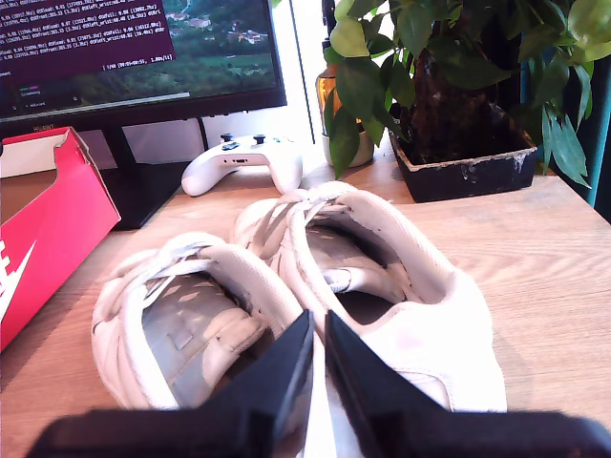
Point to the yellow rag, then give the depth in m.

no yellow rag visible

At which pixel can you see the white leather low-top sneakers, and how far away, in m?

(x=315, y=286), 0.209 meters

